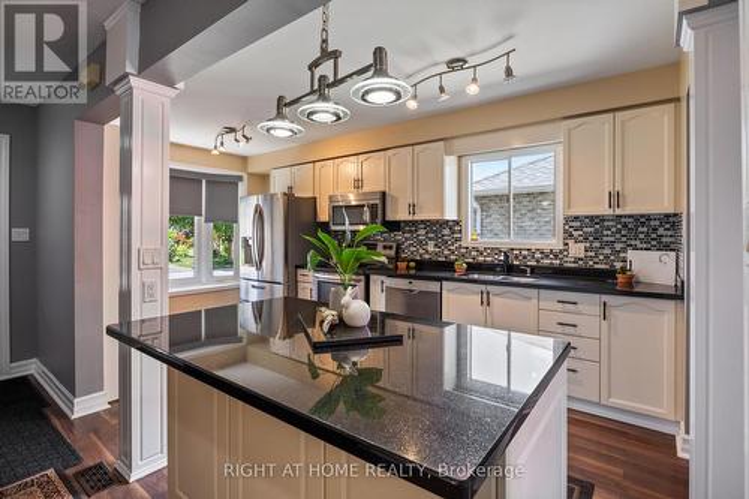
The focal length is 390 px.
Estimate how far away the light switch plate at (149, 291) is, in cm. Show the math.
Opposite edges: (150, 280), (150, 302)
Real size ≈ 11.9 cm
Apparent size = 302 - 280 = 22 px
Distance from the camera = focal length * real size / apparent size = 390 * 11.9 / 22 = 211.0 cm
